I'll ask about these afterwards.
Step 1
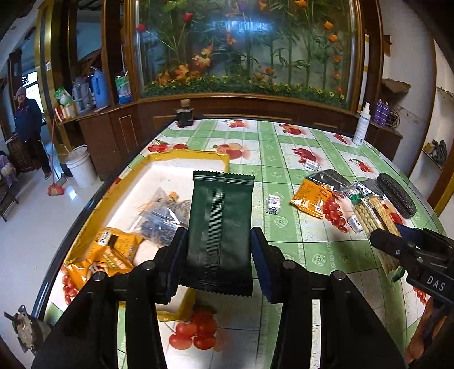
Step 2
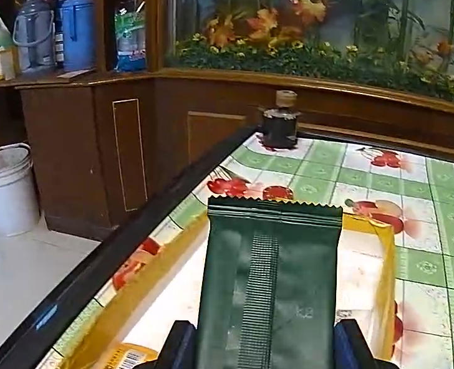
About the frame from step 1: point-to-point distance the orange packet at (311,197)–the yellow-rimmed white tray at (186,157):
25.4 cm.
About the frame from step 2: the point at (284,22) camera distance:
123.8 cm.
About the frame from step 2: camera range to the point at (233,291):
12.3 cm.
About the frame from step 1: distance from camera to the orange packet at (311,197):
27.6 cm.
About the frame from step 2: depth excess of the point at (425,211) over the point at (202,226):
7.3 cm.
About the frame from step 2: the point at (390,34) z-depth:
117.2 cm.
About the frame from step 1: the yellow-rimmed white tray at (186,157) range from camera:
35.3 cm.
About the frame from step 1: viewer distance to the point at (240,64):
103.4 cm.
